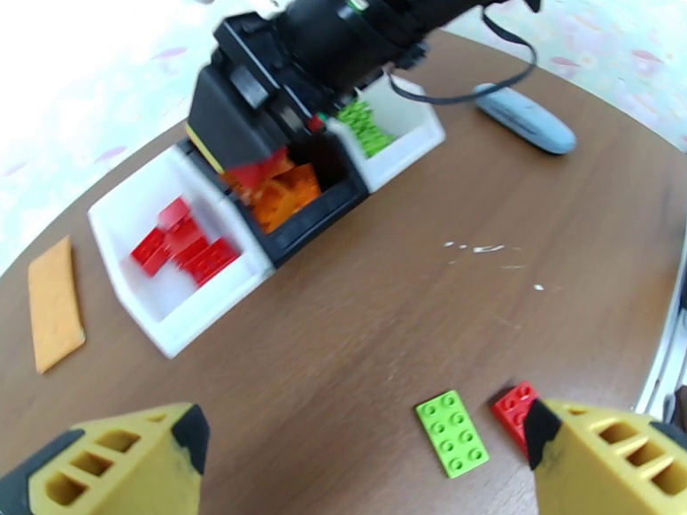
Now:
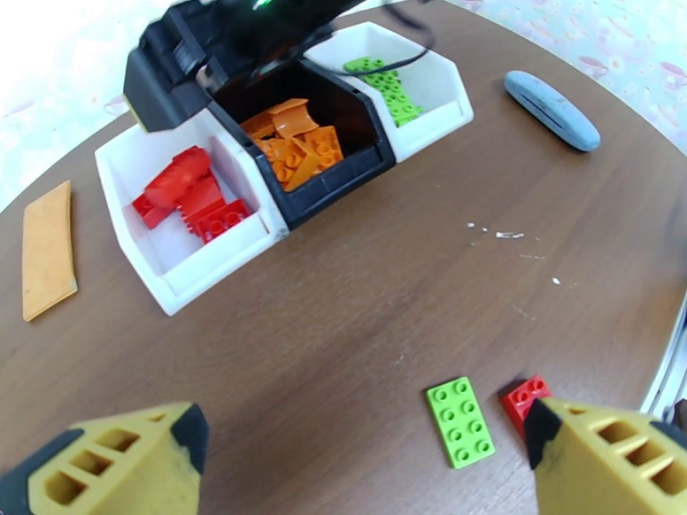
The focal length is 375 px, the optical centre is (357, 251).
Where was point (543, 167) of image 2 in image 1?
[518, 177]
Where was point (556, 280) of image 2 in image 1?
[539, 287]
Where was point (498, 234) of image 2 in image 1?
[477, 249]
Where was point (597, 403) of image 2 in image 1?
[593, 402]
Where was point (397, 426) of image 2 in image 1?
[391, 443]
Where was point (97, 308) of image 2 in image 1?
[106, 355]
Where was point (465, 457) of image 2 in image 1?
[459, 466]
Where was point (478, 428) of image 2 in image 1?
[469, 438]
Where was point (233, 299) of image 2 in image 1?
[229, 338]
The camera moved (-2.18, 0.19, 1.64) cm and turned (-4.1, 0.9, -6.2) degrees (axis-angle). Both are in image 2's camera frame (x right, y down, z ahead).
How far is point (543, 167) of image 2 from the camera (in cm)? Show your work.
In image 1: (518, 177)
Lens distortion: too large to triangulate
Estimated depth ≈ 38.3 cm
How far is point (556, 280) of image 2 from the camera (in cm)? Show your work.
In image 1: (539, 287)
Lens distortion: too large to triangulate
Estimated depth ≈ 30.5 cm
